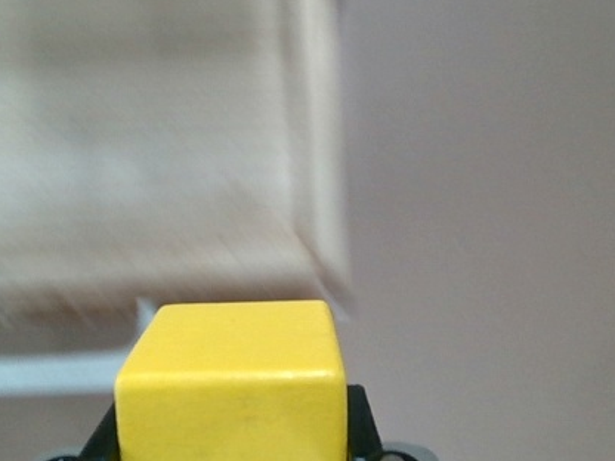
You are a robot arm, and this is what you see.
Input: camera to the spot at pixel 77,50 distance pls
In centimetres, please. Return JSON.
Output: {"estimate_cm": 29.9}
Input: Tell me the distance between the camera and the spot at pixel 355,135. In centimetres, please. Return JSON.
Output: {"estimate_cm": 42.2}
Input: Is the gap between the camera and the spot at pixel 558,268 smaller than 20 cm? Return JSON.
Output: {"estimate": false}
